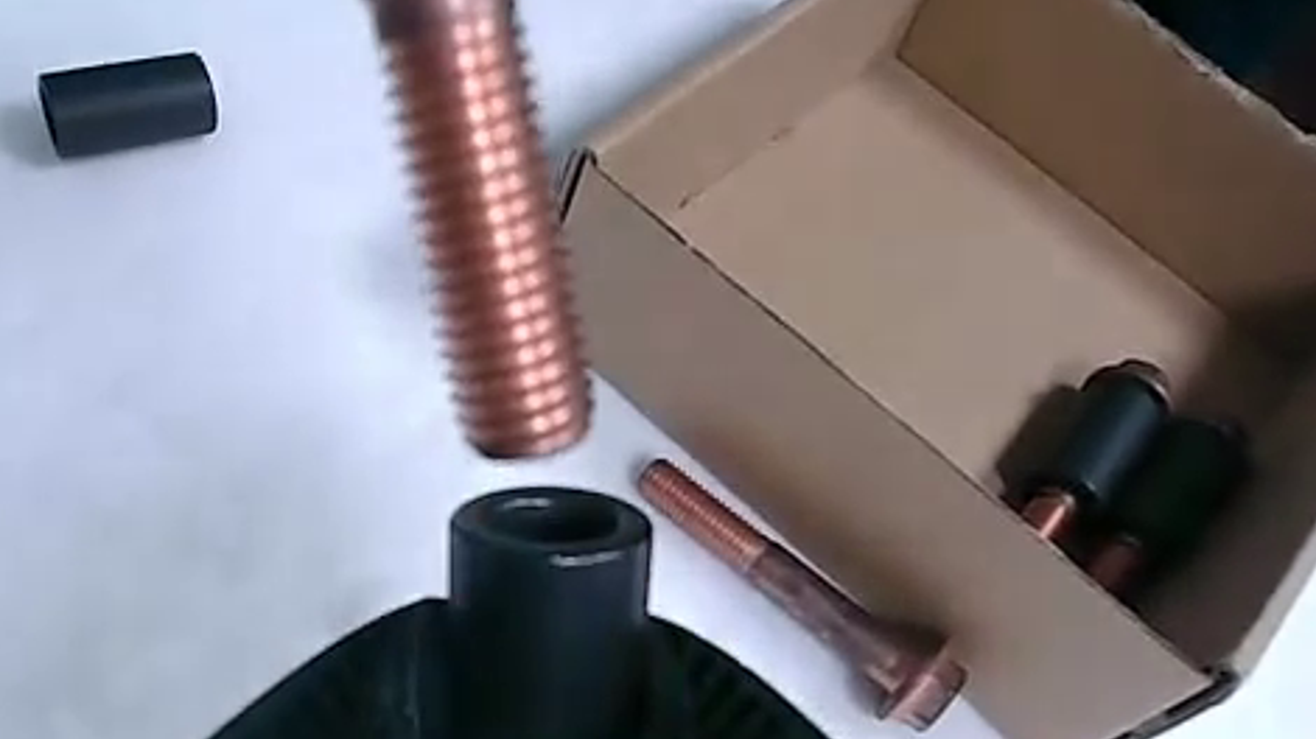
> Suppose the spare sleeve near (130, 104) is centered in the frame; which way should the camera turn to center the black sleeve near (541, 617) instead, right or left?
right
> Suppose a leash fixed at the camera lets a toy go as far as the spare sleeve near (130, 104) at most. Could the toy get to the copper bolt near (471, 211)?
yes
> Stretching a string straight from the camera to each, which of the black sleeve near (541, 617) or the spare sleeve near (130, 104) needs less string?
the black sleeve
> If someone pokes the left side of the black sleeve near (541, 617) from the camera's perspective, does it slide farther or closer with respect to the spare sleeve near (130, 104)?
farther
